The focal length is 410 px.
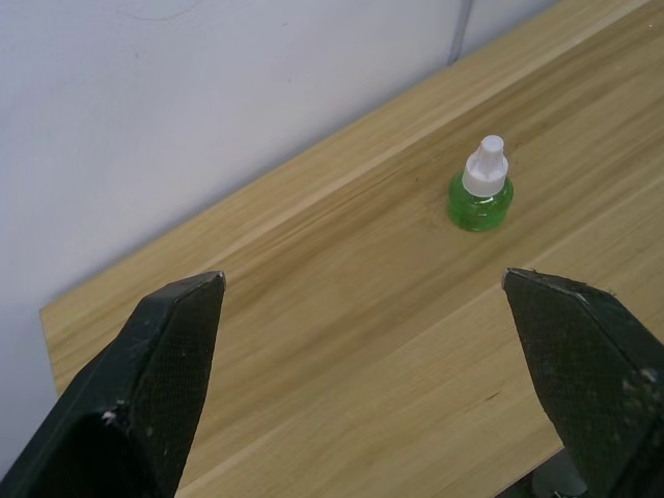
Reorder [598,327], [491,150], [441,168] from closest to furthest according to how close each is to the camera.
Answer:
[598,327] → [491,150] → [441,168]

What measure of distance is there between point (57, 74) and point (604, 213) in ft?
1.22

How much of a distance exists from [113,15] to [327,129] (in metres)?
0.19

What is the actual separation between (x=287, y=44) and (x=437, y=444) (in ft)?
0.95

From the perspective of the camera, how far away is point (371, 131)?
0.38 metres

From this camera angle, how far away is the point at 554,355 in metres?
0.08

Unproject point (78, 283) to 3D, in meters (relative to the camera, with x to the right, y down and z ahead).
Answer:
(-0.212, 0.030, 0.343)

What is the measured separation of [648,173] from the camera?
30.2 cm

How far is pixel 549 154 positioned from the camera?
12.91 inches

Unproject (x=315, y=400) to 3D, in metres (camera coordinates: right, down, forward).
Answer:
(-0.010, 0.105, 0.281)

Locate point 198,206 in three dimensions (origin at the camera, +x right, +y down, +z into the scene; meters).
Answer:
(-0.113, -0.035, 0.351)

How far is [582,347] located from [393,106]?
0.35m

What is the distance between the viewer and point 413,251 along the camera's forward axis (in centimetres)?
31.5

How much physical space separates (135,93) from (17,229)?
0.13 m

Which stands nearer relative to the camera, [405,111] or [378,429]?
[378,429]

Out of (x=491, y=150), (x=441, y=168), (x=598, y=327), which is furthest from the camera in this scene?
(x=441, y=168)

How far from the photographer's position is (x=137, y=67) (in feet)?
0.83

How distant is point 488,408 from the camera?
0.839 ft

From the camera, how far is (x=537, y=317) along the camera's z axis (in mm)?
87

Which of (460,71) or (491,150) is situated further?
(460,71)

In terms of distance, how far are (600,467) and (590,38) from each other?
42.4cm

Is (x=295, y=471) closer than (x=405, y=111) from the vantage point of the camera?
Yes

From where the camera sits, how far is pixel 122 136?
0.28 metres
